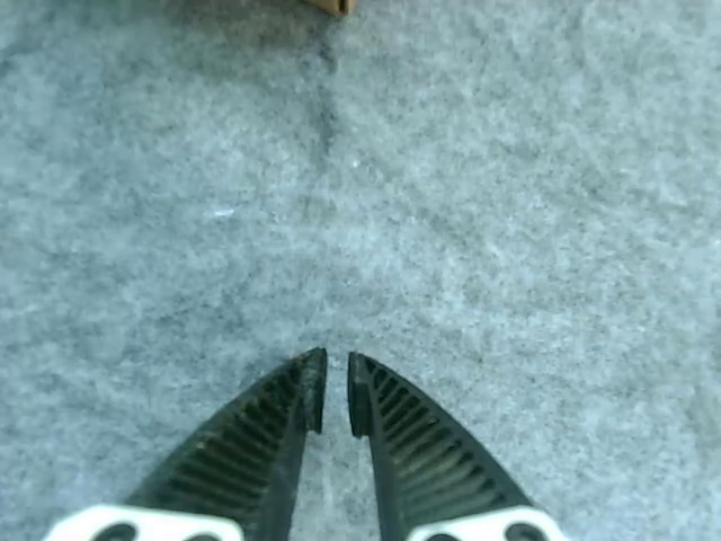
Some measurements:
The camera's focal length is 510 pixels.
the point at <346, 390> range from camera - 13.0 cm
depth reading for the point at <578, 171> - 14.5 cm
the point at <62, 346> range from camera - 12.5 cm
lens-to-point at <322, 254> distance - 13.4 cm
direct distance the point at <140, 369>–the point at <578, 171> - 12.8 cm
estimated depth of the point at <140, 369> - 12.6 cm
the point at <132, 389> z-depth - 12.5 cm
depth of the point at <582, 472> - 13.5 cm
